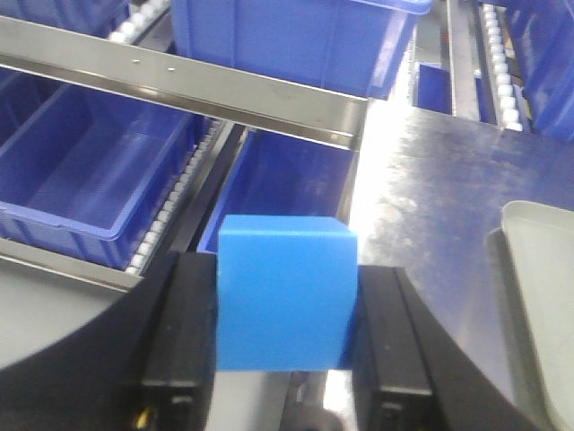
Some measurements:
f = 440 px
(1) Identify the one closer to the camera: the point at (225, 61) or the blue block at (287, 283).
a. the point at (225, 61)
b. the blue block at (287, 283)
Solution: b
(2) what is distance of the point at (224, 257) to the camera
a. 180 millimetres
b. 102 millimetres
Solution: b
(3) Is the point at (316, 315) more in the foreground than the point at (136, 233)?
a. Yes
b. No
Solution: a
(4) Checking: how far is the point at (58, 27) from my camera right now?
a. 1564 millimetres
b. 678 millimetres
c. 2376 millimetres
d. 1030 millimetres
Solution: b
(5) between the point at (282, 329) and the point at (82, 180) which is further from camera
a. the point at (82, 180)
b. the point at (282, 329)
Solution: a
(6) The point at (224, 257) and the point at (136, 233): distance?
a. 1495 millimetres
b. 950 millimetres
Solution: b
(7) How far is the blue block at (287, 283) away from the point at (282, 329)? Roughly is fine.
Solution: 13 millimetres
